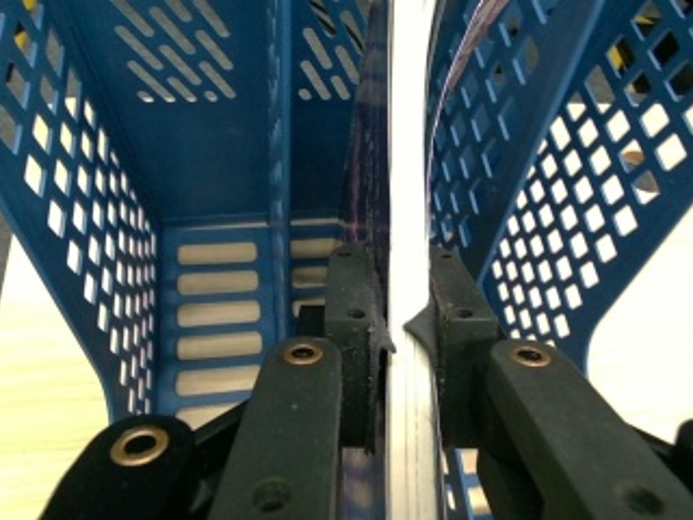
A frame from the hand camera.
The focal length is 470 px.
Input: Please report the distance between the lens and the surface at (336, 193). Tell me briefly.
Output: 355 mm, roughly.
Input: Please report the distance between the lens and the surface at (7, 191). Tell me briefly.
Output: 141 mm, roughly.
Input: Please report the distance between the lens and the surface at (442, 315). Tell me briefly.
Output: 82 mm, roughly.
